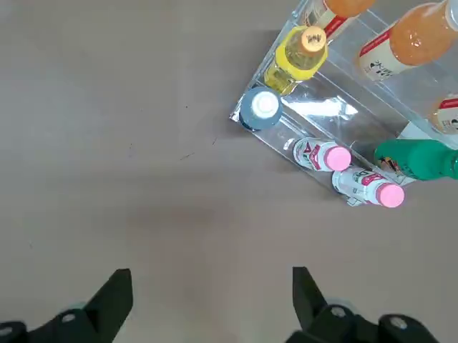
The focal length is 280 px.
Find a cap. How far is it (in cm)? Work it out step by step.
Location: (338, 157)
Edges: (325, 152), (349, 164)
Size in the image = √((349 - 325)² + (164 - 152)²) = 27 px
True size ≈ 4.3 cm
Depth = focal length × true size / size in the image = 280 × 4.3 / 27 = 44.6 cm
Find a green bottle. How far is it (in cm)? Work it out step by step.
Location: (425, 160)
Edges: (416, 139), (416, 179)
Size in the image = 179 - 139 = 40 px
True size ≈ 6.2 cm
Depth = focal length × true size / size in the image = 280 × 6.2 / 40 = 43.4 cm
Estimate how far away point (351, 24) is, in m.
0.412
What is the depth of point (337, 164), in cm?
44.2
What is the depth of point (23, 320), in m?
0.699
